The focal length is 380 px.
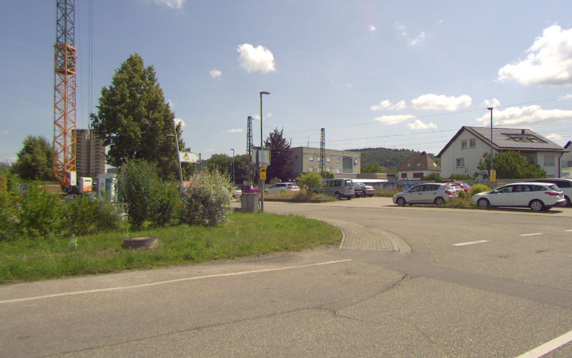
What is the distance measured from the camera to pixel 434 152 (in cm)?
6565

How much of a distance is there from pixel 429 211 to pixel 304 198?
13.7m

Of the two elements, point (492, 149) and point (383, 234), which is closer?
point (383, 234)

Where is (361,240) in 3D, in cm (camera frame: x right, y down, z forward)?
(210, 166, 1061)

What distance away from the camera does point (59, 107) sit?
34994 millimetres

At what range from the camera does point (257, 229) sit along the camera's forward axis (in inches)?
491

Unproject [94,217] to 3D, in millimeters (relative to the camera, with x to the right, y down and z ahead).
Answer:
(-6266, 1224, 12238)

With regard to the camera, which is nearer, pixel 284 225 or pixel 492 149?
pixel 284 225

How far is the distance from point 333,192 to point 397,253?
24164 millimetres

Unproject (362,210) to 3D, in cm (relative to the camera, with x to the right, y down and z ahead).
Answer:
(440, 174, 2187)

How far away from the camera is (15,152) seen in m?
48.1

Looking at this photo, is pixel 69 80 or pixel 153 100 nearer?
pixel 153 100

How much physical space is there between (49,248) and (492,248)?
10723mm

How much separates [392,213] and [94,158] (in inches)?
1250

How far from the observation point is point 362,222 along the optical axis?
16334 millimetres

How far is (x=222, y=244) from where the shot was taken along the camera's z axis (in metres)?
9.26

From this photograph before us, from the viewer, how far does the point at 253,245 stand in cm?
963

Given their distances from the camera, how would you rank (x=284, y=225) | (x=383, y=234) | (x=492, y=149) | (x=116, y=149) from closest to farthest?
(x=383, y=234), (x=284, y=225), (x=116, y=149), (x=492, y=149)

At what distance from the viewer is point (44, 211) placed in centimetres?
1119

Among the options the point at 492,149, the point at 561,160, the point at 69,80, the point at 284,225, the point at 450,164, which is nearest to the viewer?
the point at 284,225

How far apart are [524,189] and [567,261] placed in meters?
15.0

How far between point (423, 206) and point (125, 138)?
69.5 feet

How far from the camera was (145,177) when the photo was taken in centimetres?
1298
